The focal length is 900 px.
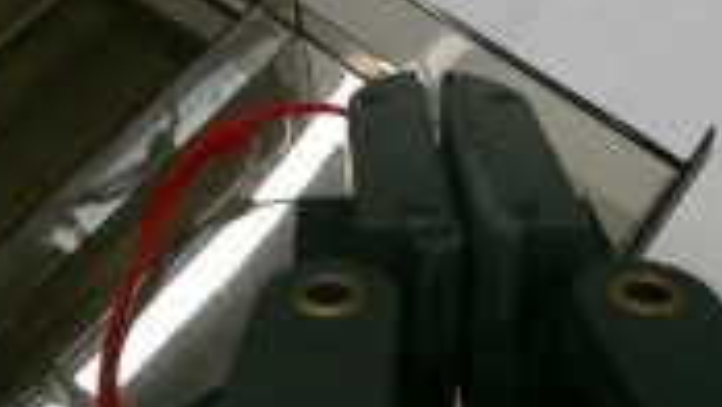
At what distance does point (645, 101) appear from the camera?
0.190 metres

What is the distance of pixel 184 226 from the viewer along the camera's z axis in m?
0.179

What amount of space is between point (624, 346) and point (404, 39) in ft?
0.254

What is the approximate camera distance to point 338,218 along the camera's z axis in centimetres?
8.7

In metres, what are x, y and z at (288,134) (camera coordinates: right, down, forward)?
(-0.015, -0.015, 0.188)

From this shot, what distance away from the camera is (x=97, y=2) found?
0.656 feet

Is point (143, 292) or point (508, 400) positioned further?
point (143, 292)

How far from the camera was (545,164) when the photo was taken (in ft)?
0.282

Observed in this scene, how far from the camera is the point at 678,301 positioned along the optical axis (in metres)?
0.070

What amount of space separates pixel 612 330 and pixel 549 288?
1.2cm

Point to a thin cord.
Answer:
[155,226]

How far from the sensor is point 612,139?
0.117 meters

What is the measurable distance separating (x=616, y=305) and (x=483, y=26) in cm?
14.1

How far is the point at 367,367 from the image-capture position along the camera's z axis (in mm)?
64

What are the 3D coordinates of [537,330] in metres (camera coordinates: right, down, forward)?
(0.015, 0.011, 0.080)
